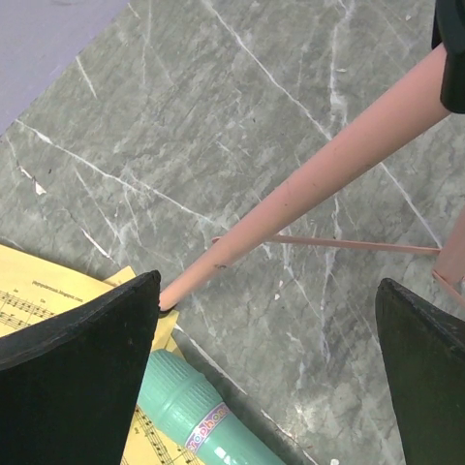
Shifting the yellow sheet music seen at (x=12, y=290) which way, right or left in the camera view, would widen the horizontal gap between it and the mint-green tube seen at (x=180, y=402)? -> left
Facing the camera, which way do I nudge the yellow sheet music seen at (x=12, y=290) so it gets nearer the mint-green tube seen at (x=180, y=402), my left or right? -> left
